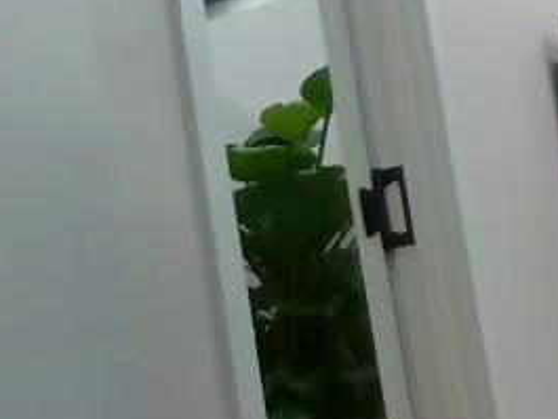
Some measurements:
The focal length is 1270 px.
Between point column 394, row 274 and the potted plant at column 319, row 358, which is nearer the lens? point column 394, row 274
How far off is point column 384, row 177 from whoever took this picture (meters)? around 1.90 m
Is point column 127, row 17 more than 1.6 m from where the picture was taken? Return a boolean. false
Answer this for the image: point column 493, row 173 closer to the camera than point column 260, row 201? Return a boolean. true
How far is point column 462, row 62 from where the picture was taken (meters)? around 2.01 m
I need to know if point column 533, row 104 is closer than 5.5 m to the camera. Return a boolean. true
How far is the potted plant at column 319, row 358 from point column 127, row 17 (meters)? around 1.98 m
